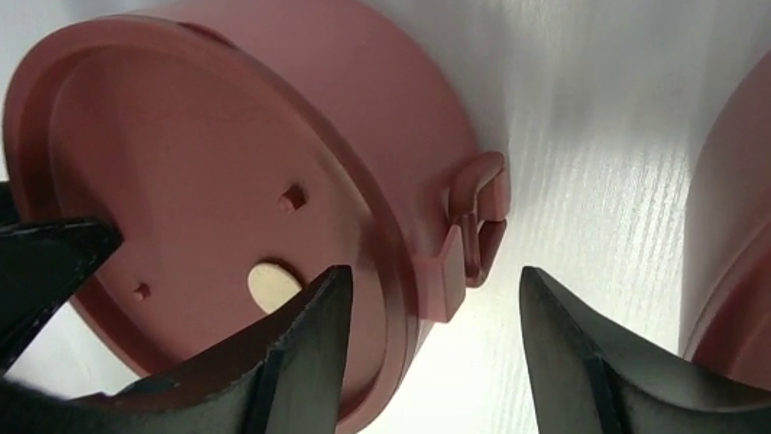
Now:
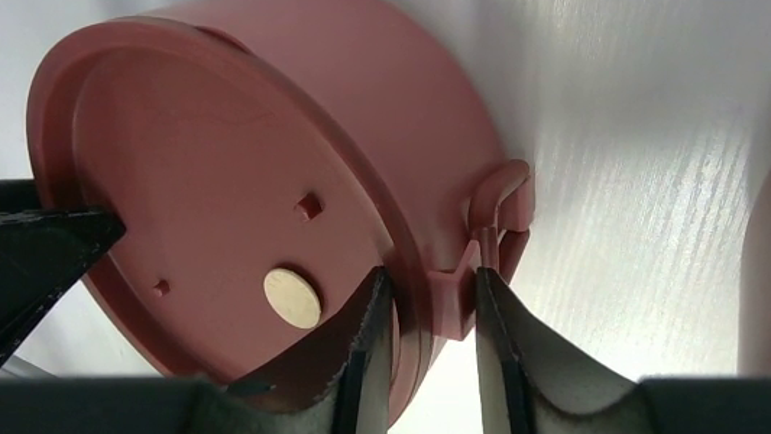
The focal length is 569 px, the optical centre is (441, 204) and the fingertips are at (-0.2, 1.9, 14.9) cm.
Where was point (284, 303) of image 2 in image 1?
[268, 298]
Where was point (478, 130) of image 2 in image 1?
[449, 123]
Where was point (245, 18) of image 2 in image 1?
[225, 16]
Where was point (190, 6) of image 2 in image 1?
[170, 6]
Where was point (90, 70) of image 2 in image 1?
[70, 71]
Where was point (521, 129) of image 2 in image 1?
[493, 122]
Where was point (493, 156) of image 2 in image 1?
[470, 148]
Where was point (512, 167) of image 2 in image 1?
[488, 157]
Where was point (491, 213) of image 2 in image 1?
[470, 201]
